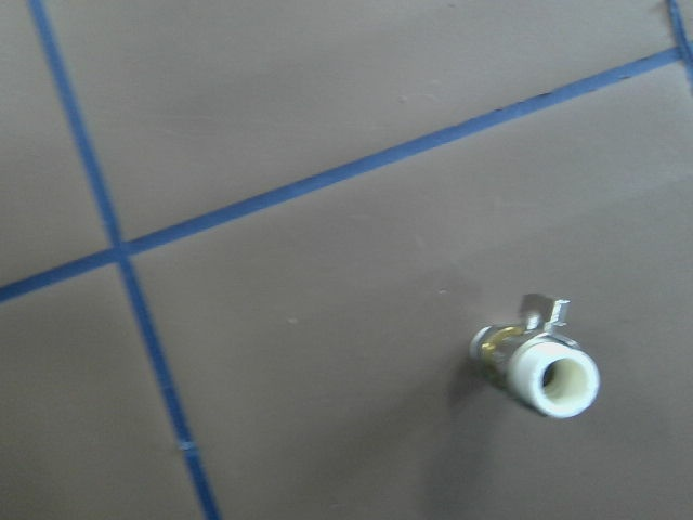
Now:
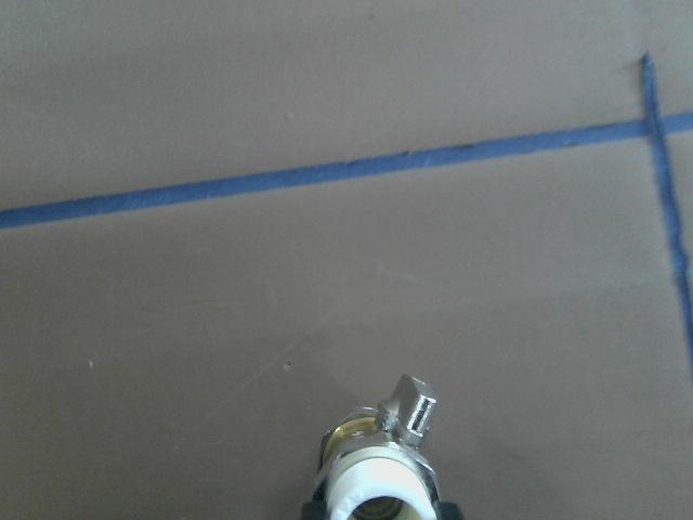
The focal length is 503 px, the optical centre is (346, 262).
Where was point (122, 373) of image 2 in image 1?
[319, 323]
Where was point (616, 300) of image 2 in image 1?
[679, 191]
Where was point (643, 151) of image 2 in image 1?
[680, 71]
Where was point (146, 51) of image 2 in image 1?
[277, 67]
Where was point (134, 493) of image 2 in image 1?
[349, 409]
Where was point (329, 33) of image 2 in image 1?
[420, 24]
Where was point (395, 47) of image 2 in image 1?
[474, 25]
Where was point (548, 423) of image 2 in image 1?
[645, 293]
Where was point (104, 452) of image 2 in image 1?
[319, 384]
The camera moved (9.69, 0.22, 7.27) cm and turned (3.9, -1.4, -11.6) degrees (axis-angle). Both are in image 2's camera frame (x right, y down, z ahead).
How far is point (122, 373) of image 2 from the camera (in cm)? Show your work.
Match in image 1: (319, 323)
Lens distortion: small
Without the rotation = (319, 323) rotated by (-3.9, 1.4, 11.6) degrees = (316, 352)
Parallax in x = 316 - 122 = 194 px
Pixels from centre = 316 - 346 = -30 px
Depth = (focal length · move right - pixels from centre · move ahead) / parallax = (503 · 9.69 - (-30) · 7.27) / 194 = (4874.07 - (-218.1)) / 194 = 5092.17 / 194 = 26.2 cm
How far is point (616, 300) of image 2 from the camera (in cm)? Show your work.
Match in image 1: (679, 191)
Lens distortion: small
Without the rotation = (679, 191) rotated by (-3.9, 1.4, 11.6) degrees = (700, 295)
Parallax in x = 700 - 616 = 84 px
Pixels from centre = 700 - 346 = 354 px
Depth = (focal length · move right - pixels from centre · move ahead) / parallax = (503 · 9.69 - 354 · 7.27) / 84 = (4874.07 - 2573.58) / 84 = 2300.49 / 84 = 27.4 cm
